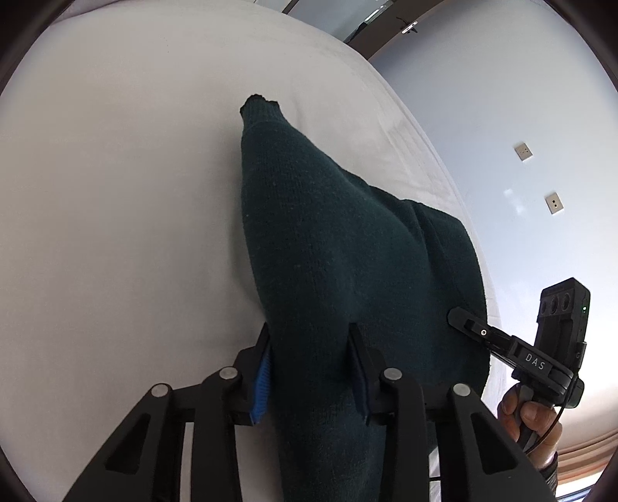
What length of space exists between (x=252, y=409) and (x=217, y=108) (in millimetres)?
252

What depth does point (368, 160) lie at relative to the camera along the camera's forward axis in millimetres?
310

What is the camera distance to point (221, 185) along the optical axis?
16.3 cm

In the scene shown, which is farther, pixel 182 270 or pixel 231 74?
pixel 231 74

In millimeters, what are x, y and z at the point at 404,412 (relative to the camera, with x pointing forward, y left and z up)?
(58, -29, -45)

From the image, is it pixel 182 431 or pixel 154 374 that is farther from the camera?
pixel 154 374

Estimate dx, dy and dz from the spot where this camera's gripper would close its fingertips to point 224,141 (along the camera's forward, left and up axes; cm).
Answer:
(4.9, 7.5, 14.4)

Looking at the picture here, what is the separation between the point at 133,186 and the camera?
4.80 inches

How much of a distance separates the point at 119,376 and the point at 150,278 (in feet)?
0.194

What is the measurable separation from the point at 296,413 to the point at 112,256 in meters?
0.133

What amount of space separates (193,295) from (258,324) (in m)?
0.044

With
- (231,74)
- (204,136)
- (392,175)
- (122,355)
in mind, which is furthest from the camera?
(392,175)

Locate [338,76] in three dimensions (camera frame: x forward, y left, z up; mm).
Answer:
(426, -69, 450)

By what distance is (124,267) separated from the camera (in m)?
0.105

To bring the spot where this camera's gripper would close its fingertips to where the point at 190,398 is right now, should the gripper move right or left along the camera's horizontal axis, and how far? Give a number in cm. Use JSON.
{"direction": "left", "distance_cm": 4.2}

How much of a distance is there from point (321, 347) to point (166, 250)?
0.105 meters

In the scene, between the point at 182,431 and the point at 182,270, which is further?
the point at 182,270

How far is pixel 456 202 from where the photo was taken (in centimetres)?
46.7

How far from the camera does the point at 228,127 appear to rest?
0.617 ft

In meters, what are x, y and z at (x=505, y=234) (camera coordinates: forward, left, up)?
(0.881, -0.993, 0.158)

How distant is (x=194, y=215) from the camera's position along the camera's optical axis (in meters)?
0.143

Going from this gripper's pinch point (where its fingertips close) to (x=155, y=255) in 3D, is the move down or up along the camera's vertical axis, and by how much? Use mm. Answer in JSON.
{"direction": "up", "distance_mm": 41}

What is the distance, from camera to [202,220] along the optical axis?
14.5 centimetres

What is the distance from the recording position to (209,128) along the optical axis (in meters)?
0.175

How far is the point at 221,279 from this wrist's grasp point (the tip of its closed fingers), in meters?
0.060

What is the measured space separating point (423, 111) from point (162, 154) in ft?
5.366

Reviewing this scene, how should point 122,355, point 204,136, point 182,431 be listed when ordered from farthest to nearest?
point 204,136 > point 122,355 > point 182,431
